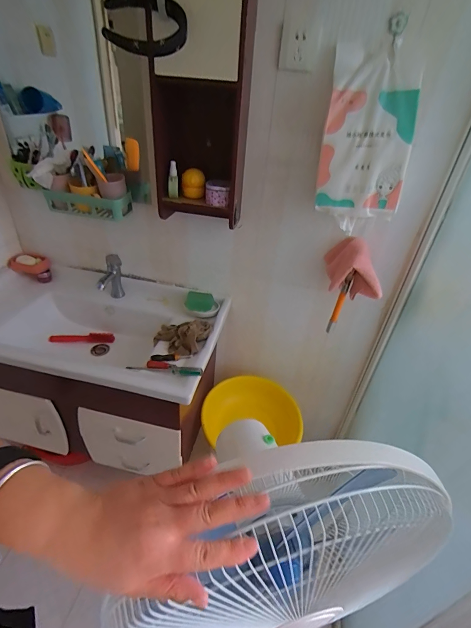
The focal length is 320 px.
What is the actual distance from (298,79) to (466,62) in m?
0.36

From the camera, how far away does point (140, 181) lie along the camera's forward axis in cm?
104.6

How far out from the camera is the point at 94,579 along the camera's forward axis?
0.803 feet

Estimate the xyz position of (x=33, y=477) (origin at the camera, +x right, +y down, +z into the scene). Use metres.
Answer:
(-0.179, 0.145, 0.287)

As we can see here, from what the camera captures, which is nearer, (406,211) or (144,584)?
(144,584)

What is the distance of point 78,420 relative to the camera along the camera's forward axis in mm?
1007

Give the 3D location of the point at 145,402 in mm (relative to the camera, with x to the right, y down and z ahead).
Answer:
(-280, 274, 1004)

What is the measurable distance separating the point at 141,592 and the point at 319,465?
0.18 m

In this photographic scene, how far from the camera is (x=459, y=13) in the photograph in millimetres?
659

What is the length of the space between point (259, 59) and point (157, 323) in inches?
32.37

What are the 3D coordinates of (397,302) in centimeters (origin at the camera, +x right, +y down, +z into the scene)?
(52.0, -3.8, 104.0)

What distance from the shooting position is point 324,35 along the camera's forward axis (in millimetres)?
717

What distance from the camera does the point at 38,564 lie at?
1.09 metres

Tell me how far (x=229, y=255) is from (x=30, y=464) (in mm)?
854

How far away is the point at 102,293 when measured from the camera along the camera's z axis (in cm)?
117.2

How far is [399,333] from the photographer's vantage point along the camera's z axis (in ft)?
3.36

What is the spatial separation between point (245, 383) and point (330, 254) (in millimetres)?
572

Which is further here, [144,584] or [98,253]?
[98,253]

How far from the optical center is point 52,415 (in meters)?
1.08

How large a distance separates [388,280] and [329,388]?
0.47m

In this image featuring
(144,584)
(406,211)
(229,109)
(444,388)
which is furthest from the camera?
(406,211)

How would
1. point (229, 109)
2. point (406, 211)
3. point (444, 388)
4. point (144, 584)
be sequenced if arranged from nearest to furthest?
point (144, 584), point (444, 388), point (229, 109), point (406, 211)
